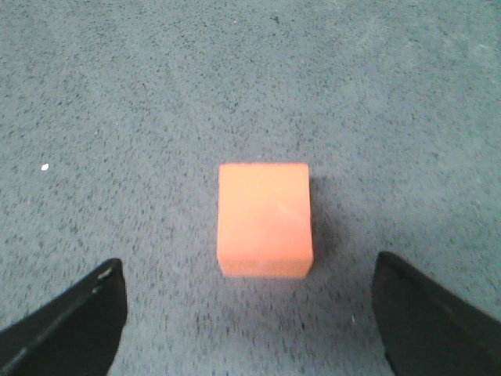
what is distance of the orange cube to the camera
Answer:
240 mm from the camera.
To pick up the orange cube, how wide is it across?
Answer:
Something like 58 mm.
